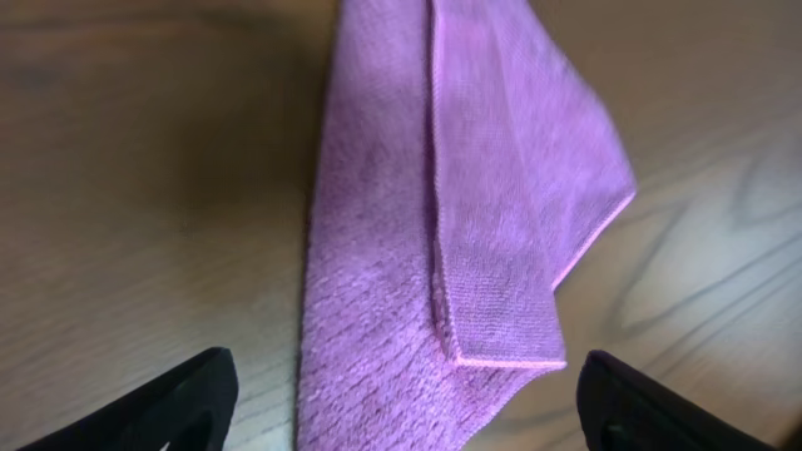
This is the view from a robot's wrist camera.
In the left-right direction, the mauve cloth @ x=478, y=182 is displaced from the claw by 4 centimeters to the right.
To be level with the mauve cloth, the gripper must still advance 12 centimeters.
